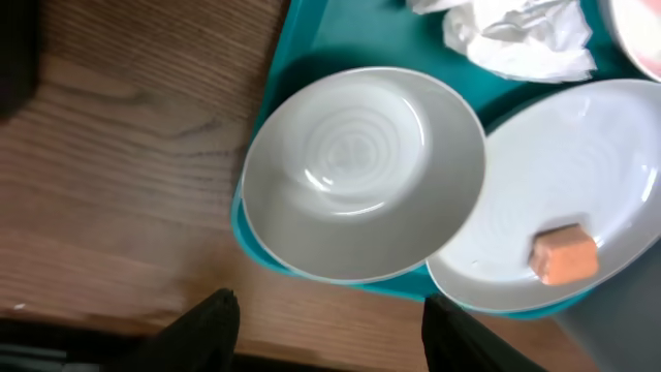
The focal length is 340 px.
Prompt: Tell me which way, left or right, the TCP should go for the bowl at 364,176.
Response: right

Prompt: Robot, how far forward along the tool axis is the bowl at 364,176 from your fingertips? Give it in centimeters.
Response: 11.8

